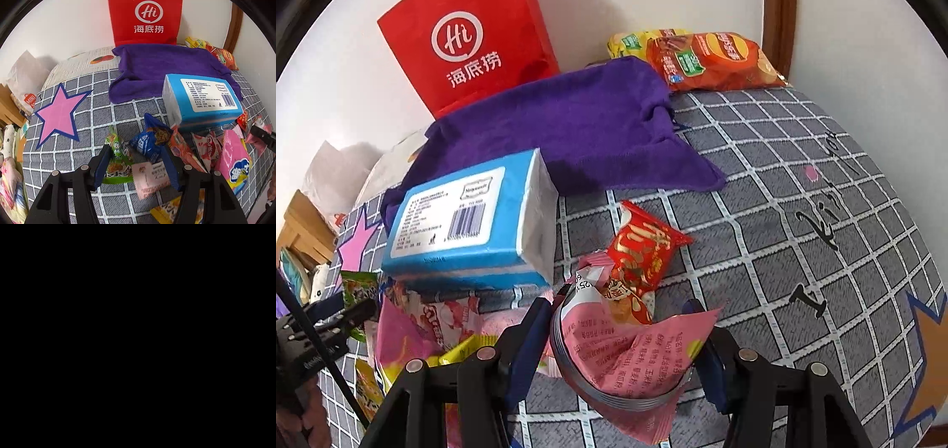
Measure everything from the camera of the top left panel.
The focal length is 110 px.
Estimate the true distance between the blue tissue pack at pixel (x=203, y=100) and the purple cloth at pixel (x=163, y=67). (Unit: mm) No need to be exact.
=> Around 172 mm, point to point.
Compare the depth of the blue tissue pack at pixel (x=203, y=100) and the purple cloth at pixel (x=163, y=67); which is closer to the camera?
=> the blue tissue pack
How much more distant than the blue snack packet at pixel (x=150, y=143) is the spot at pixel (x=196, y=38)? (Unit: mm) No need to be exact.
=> That's about 168 mm.
